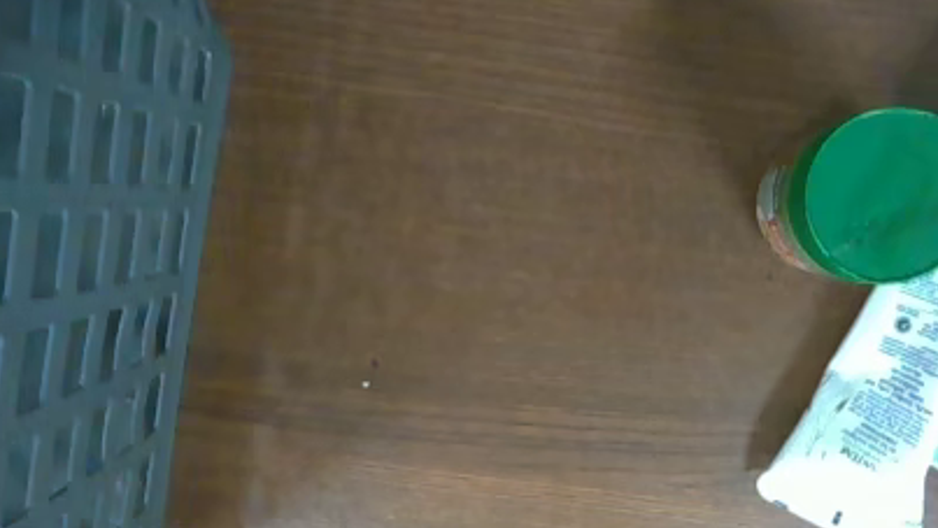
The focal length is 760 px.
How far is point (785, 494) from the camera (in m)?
0.353
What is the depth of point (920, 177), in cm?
27.6
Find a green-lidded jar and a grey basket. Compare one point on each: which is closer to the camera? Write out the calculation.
Green-lidded jar: pixel (867, 208), depth: about 27.8 cm
Grey basket: pixel (29, 52), depth: about 20.2 cm
Depths: 20.2 < 27.8
Answer: grey basket
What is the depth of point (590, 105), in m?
0.358
